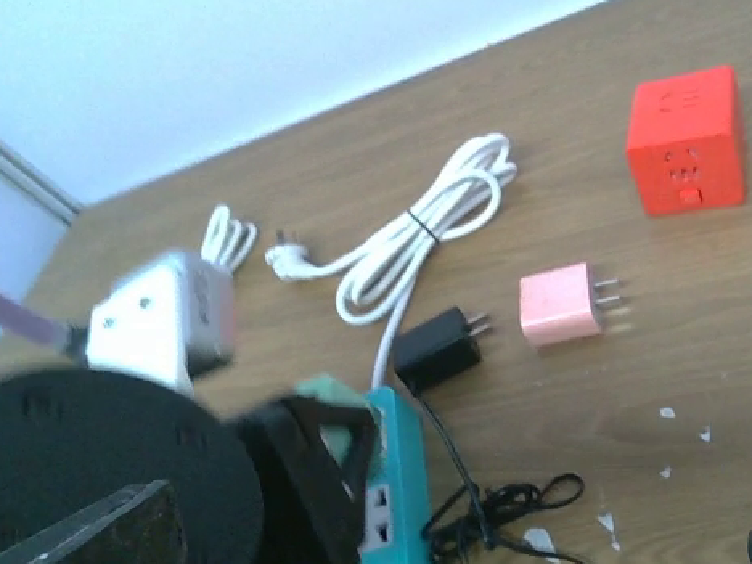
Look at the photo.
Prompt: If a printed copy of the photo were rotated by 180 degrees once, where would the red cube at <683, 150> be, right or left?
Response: left

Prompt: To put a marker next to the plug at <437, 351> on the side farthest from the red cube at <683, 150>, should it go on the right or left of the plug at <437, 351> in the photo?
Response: left

